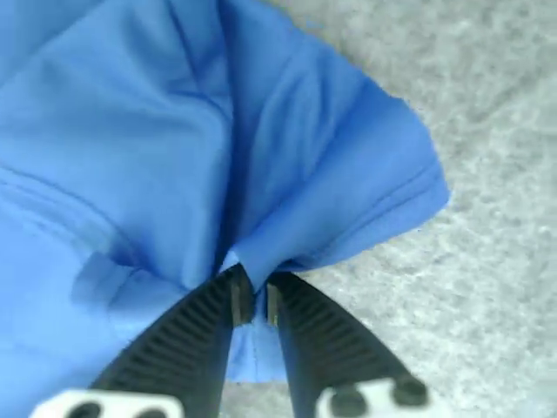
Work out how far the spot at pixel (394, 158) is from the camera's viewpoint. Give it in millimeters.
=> 124 millimeters.
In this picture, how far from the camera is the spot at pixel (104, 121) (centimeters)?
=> 14.0 centimeters.
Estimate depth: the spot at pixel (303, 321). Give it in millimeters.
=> 107 millimeters.
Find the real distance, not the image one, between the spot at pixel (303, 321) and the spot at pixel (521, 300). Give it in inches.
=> 4.8 inches.
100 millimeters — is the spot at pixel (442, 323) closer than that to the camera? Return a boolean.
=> False
